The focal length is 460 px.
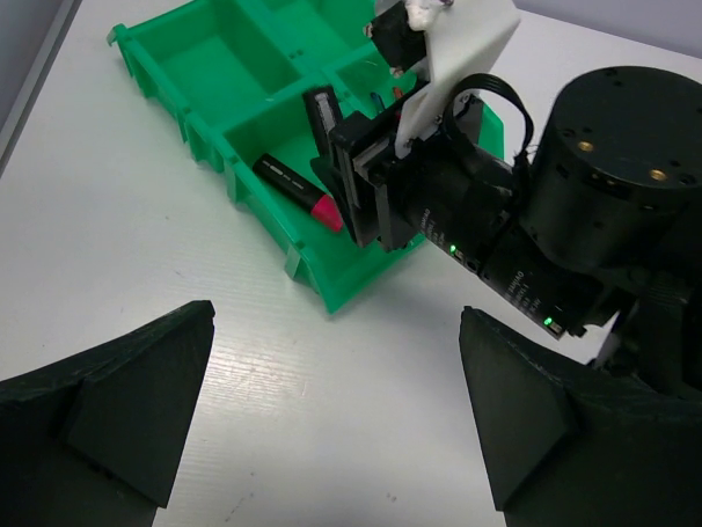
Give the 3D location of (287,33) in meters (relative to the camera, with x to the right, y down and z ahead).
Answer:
(-0.059, -0.217, 0.426)

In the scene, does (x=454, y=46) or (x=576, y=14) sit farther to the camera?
(x=576, y=14)

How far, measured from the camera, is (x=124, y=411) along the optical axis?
9.3 centimetres

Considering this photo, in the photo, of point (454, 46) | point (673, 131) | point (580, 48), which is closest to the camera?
point (673, 131)

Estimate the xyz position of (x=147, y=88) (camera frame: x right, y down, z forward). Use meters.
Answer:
(-0.200, -0.172, 0.444)

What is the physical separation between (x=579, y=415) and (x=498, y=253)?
0.502 feet

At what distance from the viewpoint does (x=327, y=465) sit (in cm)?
38.1

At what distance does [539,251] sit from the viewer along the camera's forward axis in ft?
0.666

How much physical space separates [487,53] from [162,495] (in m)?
0.201

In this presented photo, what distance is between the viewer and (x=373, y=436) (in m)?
0.396

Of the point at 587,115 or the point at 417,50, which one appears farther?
the point at 417,50

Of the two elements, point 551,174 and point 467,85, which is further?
point 467,85

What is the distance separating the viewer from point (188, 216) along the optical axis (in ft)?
1.414

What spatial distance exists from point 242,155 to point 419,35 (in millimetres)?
275

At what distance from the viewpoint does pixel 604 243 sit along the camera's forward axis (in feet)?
0.544

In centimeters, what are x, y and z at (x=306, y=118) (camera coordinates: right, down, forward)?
(-4.4, -14.3, 44.9)

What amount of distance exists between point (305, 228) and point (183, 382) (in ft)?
1.067

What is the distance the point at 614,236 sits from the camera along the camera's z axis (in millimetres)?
161

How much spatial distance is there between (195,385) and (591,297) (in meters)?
0.164

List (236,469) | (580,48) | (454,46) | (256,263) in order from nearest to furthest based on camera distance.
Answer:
(454,46) < (236,469) < (256,263) < (580,48)

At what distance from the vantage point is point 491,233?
0.216 m

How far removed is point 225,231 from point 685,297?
362mm

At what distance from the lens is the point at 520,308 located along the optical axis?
0.220 metres
